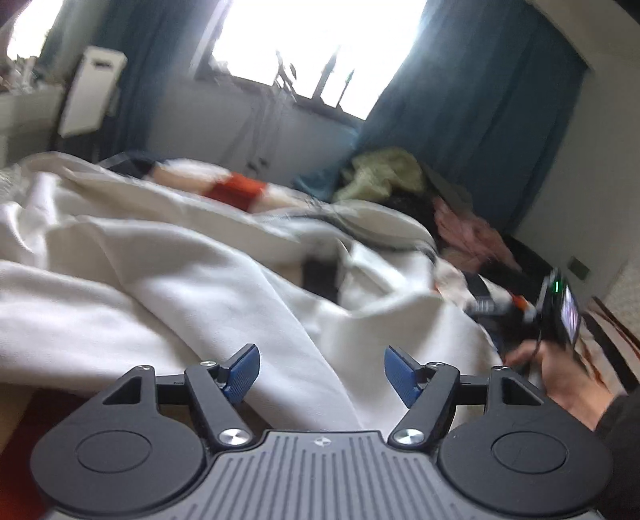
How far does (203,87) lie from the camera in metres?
1.360

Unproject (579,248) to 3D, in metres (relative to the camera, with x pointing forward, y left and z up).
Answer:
(1.377, -1.608, 0.185)

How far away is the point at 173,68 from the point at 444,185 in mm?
1744

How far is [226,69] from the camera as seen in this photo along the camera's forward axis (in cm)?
139.1

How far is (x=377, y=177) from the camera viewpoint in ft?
4.505

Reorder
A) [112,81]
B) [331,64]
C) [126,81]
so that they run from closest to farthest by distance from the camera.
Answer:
[112,81], [126,81], [331,64]

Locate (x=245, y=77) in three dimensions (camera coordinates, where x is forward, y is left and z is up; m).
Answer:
(1.471, 0.490, 1.216)

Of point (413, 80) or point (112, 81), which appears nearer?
point (112, 81)

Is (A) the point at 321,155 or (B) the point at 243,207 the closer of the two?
(B) the point at 243,207

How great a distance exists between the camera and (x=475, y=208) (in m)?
1.857

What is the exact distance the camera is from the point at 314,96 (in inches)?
62.76

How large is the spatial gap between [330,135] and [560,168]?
1730 mm

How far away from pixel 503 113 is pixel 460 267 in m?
1.193

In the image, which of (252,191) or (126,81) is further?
(126,81)

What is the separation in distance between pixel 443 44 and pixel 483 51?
0.996 feet

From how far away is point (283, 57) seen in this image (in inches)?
44.27

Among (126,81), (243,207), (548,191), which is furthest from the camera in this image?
(548,191)

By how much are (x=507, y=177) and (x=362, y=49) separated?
1303 millimetres

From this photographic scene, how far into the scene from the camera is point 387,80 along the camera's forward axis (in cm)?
139.8

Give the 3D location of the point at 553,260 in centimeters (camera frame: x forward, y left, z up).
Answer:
(157.8, -153.2, 11.3)

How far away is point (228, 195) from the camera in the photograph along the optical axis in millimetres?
514

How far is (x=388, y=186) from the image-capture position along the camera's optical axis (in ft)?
4.496

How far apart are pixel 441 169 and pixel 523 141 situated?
2.415ft
